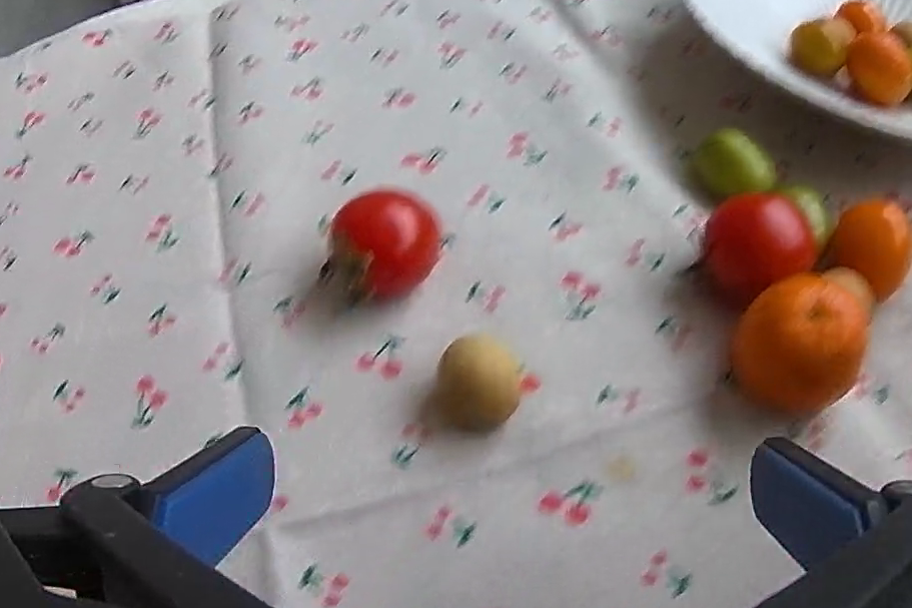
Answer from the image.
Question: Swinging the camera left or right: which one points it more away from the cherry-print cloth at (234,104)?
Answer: right

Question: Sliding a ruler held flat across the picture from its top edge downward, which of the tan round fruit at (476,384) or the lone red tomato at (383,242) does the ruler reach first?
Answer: the lone red tomato

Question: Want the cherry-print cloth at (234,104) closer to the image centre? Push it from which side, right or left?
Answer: left

